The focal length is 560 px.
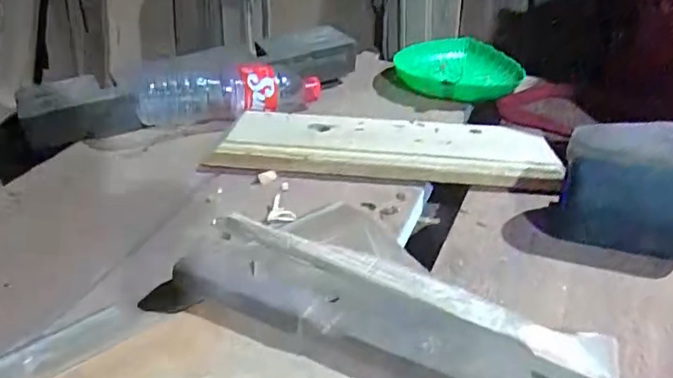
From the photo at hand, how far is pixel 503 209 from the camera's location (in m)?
0.56

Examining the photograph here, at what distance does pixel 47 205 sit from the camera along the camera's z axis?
0.57 meters

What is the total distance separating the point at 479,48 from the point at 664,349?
572mm

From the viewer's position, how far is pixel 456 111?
765mm

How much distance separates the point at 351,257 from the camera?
415 mm

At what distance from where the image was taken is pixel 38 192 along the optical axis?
22.99 inches

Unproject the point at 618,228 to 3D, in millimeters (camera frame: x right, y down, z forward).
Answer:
(244, 34, 486)

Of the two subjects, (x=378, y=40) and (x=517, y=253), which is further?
(x=378, y=40)

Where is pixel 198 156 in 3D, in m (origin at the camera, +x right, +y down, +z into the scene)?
(-0.155, -0.036, 0.634)

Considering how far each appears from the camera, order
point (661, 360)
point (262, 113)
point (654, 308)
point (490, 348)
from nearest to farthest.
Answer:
point (490, 348) → point (661, 360) → point (654, 308) → point (262, 113)

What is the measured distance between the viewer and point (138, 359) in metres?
0.37

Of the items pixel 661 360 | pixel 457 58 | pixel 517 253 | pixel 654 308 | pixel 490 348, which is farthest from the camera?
pixel 457 58

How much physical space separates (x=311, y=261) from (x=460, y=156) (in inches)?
10.00

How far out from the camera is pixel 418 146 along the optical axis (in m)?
0.60

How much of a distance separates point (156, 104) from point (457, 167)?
0.36 m

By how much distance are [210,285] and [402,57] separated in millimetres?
560

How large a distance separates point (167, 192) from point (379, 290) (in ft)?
0.99

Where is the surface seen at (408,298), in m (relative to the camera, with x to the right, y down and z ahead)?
(0.050, 0.076, 0.387)

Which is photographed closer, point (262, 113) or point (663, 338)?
point (663, 338)

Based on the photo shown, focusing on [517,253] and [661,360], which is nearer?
[661,360]

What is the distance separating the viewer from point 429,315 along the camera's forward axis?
14.62 inches

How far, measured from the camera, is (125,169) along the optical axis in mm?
625

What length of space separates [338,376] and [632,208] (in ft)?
0.97
